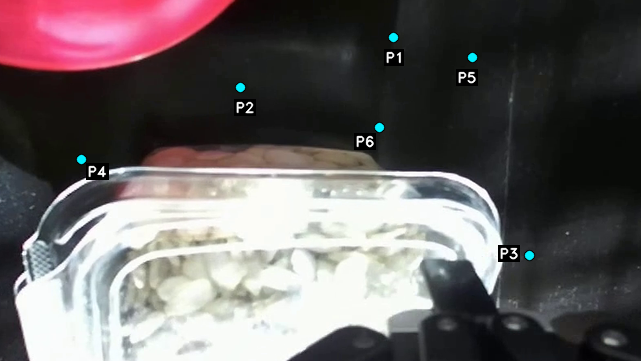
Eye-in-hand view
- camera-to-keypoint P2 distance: 22 centimeters.
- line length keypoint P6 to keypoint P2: 6 centimeters.
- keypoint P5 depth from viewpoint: 23 centimeters.
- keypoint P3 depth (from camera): 29 centimeters.
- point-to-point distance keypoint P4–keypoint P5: 15 centimeters.
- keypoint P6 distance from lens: 24 centimeters.
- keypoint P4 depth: 22 centimeters.
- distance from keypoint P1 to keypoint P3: 14 centimeters.
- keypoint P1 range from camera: 22 centimeters.
